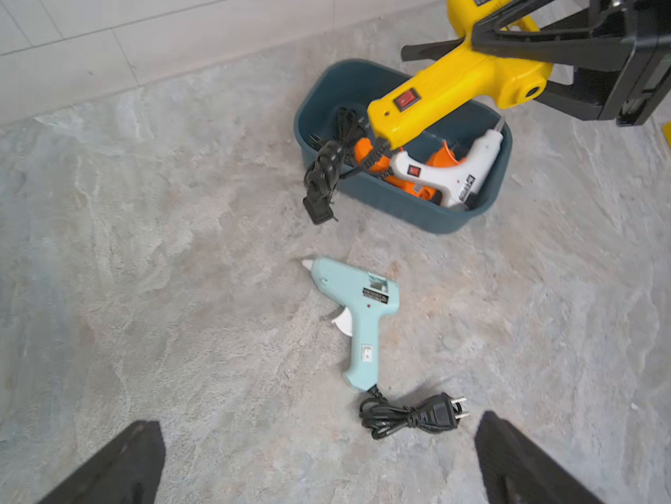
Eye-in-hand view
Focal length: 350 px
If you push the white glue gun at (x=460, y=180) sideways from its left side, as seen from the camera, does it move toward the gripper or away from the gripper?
Away from the gripper.
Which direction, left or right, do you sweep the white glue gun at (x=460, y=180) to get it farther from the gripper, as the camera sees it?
Right.
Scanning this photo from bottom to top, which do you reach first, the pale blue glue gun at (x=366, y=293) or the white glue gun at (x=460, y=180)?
The pale blue glue gun.
